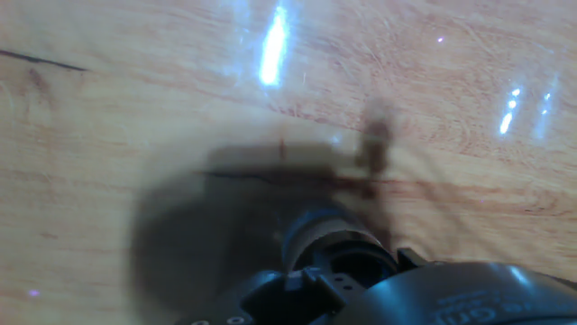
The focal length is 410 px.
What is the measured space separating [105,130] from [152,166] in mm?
43

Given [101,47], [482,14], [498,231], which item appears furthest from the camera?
[498,231]

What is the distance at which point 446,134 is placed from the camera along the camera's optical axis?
0.332 m

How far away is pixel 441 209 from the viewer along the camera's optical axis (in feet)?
1.124

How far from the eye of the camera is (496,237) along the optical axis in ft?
1.153

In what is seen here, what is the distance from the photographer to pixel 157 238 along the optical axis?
0.323 meters

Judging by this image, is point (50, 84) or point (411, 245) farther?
point (411, 245)

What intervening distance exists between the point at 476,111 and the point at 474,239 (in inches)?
4.28

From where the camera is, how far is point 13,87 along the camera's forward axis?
0.294 m

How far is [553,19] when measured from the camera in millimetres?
326

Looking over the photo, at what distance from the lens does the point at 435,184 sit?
0.338 meters

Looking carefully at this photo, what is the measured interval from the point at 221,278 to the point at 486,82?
26.6cm

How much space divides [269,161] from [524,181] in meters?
0.216

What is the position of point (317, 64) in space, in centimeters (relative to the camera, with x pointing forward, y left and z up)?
(31.3, -1.8, 7.7)

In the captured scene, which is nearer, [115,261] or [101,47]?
[101,47]

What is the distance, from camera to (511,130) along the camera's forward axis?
0.337 meters

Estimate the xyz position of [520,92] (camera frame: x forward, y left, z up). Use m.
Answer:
(0.333, -0.184, 0.058)

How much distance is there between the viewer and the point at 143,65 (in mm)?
301

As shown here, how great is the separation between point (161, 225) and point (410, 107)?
0.218 m

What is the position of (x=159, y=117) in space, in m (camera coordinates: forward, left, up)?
(0.308, 0.102, 0.035)

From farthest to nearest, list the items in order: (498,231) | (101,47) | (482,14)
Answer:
(498,231), (482,14), (101,47)

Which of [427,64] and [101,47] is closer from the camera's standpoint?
[101,47]

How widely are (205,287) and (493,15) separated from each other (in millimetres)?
315
